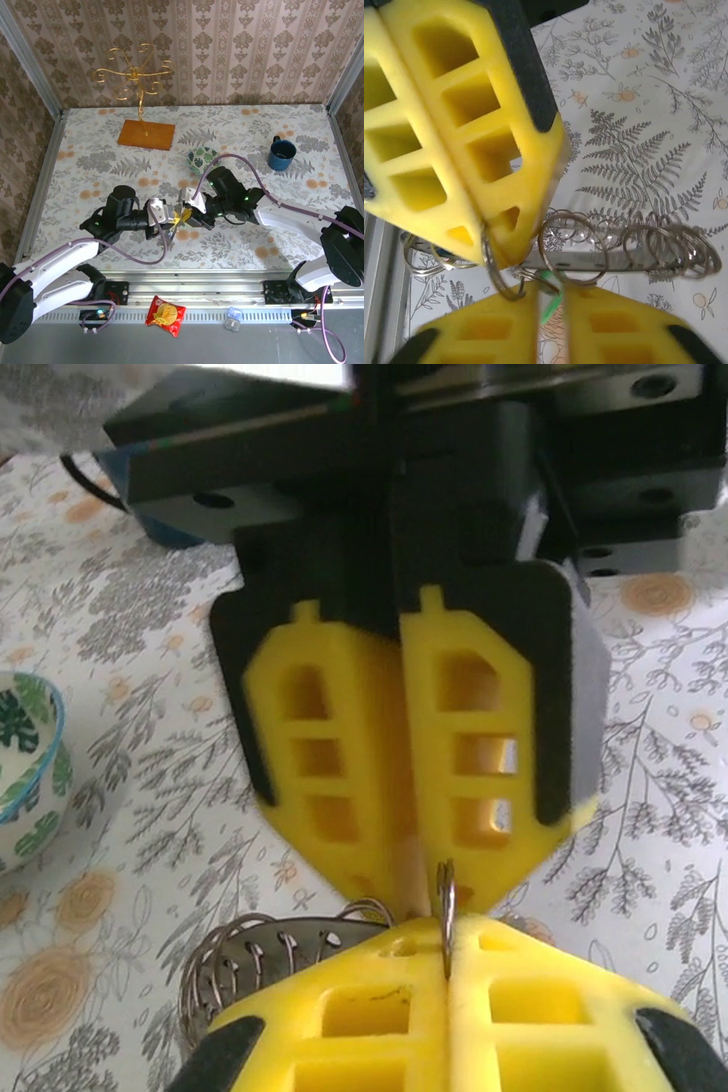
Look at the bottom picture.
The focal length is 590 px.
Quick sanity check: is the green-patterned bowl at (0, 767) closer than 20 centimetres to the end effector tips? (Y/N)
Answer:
N
